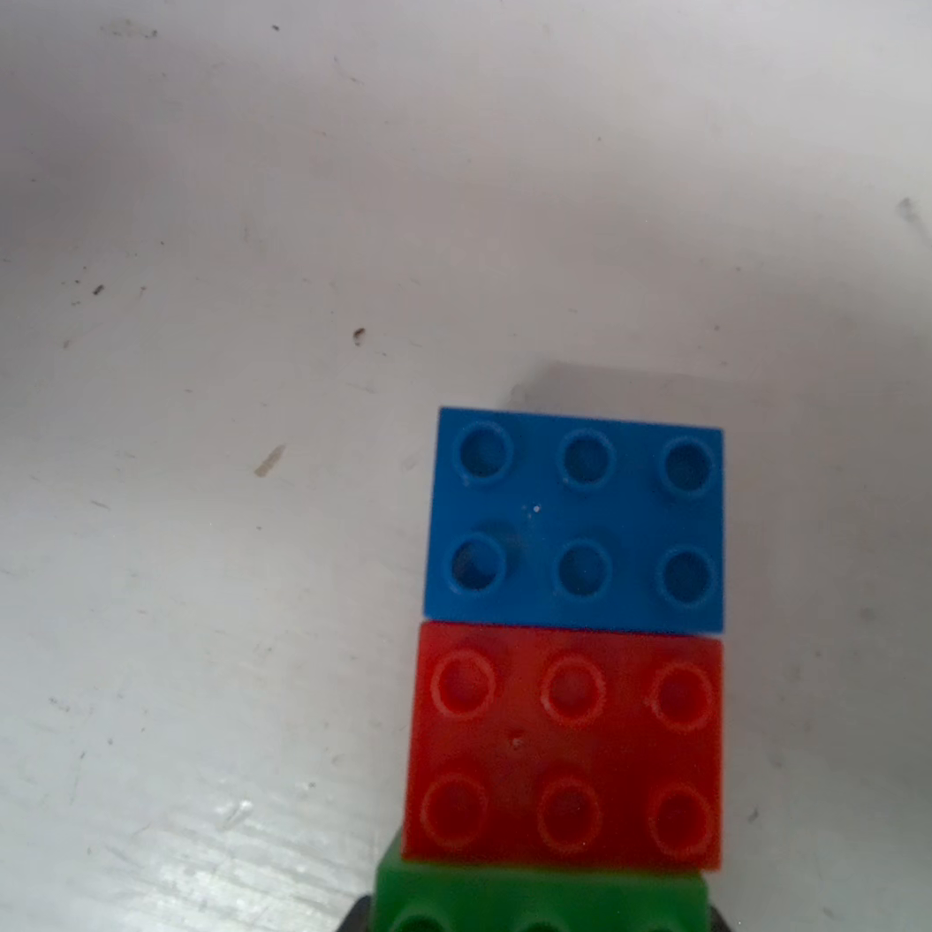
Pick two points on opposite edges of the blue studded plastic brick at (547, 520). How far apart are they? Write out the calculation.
Actual size ≈ 4.1 cm
Edge pixels: (431, 513), (723, 533)
Size in pixels = √((723 - 431)² + (533 - 513)²) = 293 px
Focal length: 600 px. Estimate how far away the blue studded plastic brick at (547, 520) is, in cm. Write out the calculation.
Distance from the camera = focal length × actual size / size in pixels = 600 × 4.1 / 293 = 8.4 cm
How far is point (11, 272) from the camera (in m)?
0.116
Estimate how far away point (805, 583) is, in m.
0.124
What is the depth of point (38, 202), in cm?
11.7
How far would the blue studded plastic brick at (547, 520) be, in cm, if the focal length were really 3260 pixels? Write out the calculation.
Distance from the camera = focal length × actual size / size in pixels = 3260 × 4.1 / 293 = 45.6 cm
